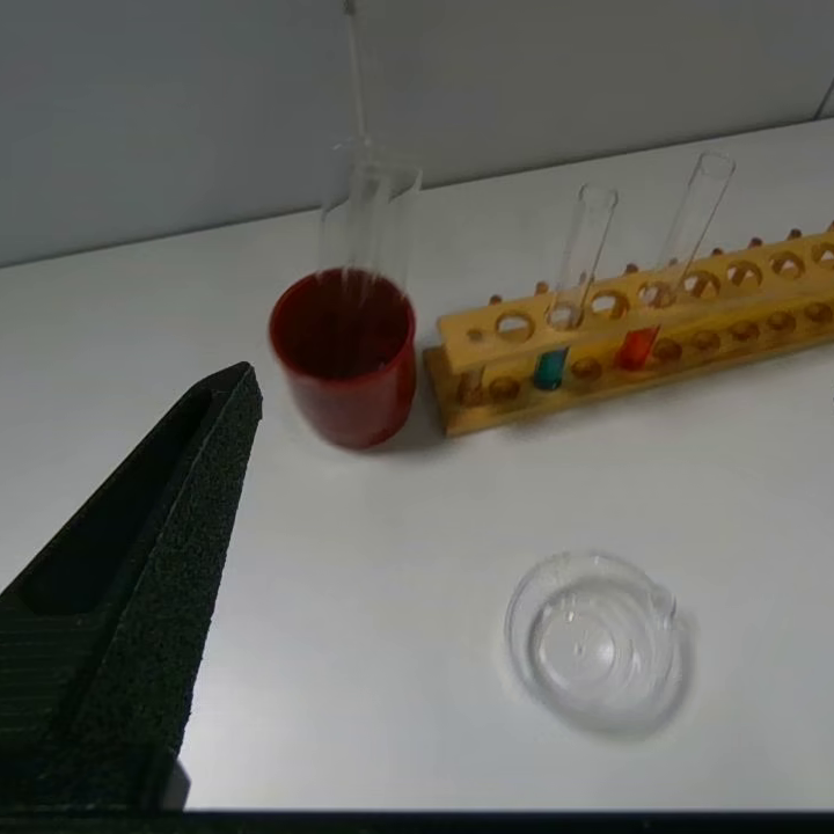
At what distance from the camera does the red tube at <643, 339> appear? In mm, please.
481 millimeters
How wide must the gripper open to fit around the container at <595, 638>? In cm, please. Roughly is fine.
11 centimeters
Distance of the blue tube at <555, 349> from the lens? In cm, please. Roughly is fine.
43 centimeters
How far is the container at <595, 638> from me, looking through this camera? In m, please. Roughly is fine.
0.43 meters
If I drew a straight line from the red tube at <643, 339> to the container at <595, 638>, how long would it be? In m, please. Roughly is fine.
0.19 meters
